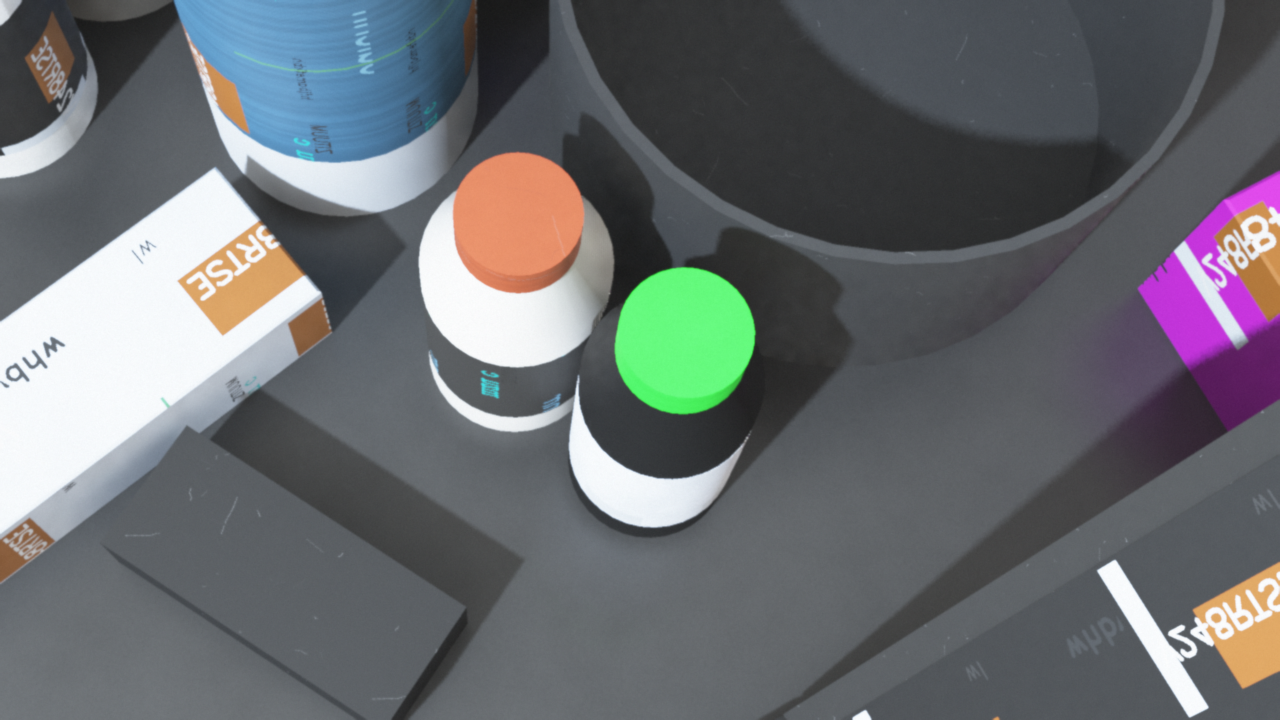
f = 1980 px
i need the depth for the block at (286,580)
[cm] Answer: About 50.6 cm.
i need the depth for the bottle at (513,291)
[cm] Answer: About 45.9 cm.
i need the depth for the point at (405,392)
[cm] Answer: About 54.9 cm.
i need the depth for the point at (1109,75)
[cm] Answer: About 57.4 cm.
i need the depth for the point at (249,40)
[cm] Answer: About 45.9 cm.
